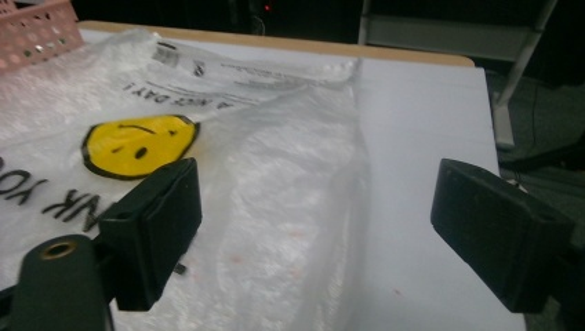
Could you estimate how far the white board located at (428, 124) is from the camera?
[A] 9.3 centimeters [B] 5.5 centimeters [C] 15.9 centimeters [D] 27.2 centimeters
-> D
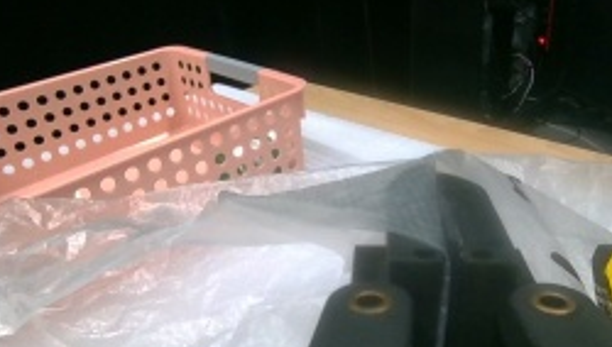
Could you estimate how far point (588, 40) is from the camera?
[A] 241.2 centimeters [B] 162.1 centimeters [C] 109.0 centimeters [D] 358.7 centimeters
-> B
